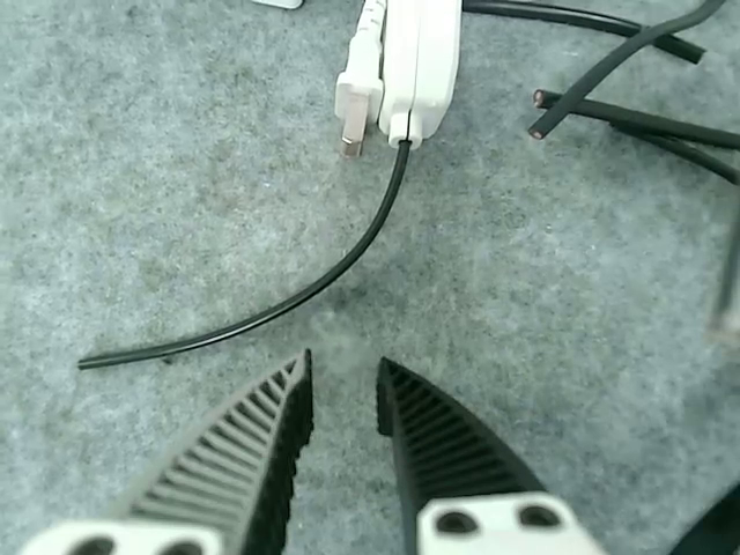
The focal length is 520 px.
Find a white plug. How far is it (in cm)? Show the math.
Pixel: (359, 97)
Endpoints: (339, 77), (380, 78)
Apparent size = √((380 - 339)² + (78 - 77)²) = 41 px
Actual size ≈ 1.1 cm
Depth = focal length · actual size / apparent size = 520 · 1.1 / 41 = 14.0 cm
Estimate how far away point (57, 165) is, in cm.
14.6
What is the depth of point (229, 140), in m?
0.148
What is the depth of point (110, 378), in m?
0.136
